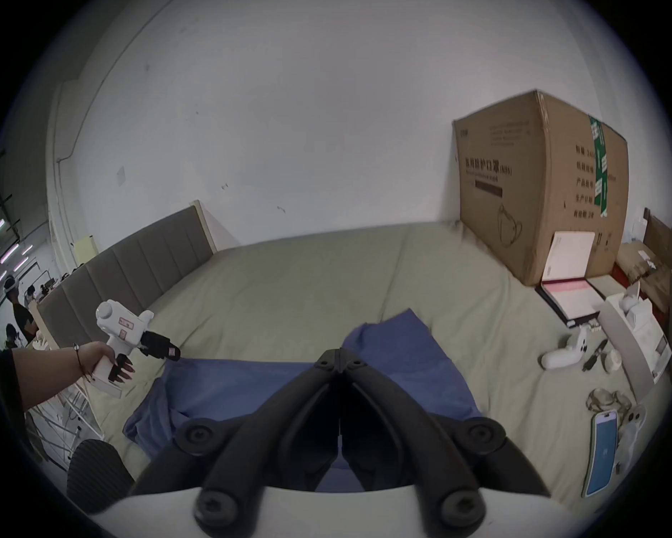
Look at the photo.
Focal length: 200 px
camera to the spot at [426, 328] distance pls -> Approx. 14.3 inches.
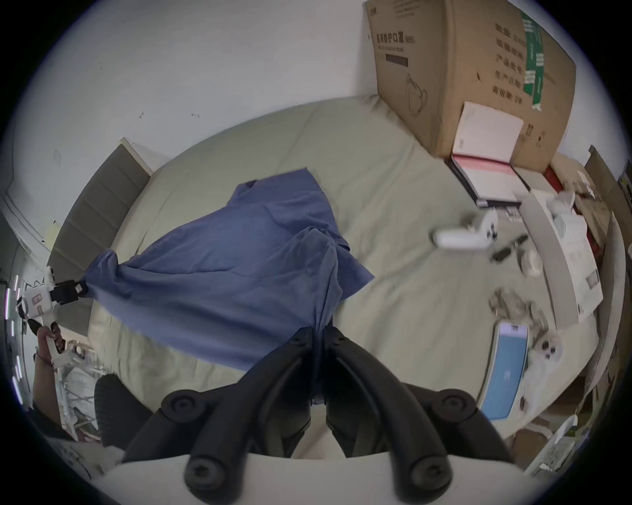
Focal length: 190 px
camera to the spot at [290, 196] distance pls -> Approx. 11.8 inches.
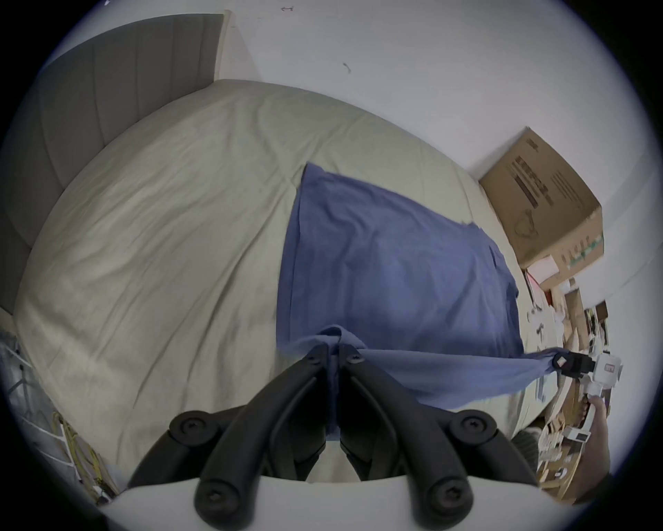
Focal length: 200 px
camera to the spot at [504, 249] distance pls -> Approx. 21.9 inches.
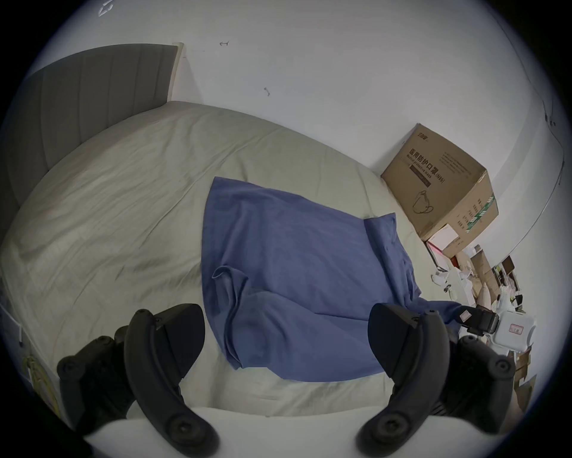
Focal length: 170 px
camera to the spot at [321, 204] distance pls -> Approx. 17.4 inches.
